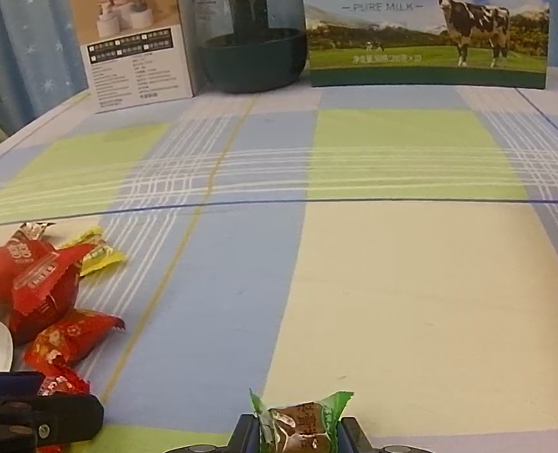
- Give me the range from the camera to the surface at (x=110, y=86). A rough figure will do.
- The camera is 57 cm from the surface at (x=110, y=86).
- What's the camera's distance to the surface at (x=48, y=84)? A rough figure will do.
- It's 116 cm away.
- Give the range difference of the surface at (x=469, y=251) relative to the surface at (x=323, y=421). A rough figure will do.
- The surface at (x=469, y=251) sits 11 cm further back.
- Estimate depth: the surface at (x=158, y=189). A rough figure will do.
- It's roughly 36 cm from the lens.
